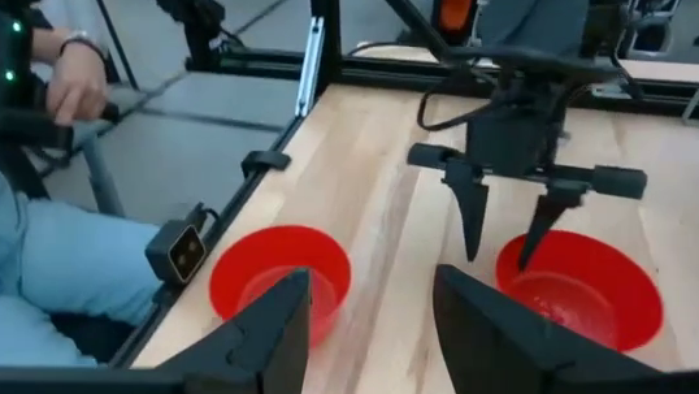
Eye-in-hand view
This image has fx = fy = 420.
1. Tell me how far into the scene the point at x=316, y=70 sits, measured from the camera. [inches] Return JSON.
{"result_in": 25.2}
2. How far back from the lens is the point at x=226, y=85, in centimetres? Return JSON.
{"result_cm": 251.6}
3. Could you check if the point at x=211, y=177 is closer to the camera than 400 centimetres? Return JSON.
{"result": true}
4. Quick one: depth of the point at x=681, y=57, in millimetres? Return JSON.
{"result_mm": 2495}
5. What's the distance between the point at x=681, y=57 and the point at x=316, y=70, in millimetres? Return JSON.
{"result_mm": 2746}
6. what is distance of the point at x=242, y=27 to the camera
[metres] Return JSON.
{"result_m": 3.126}
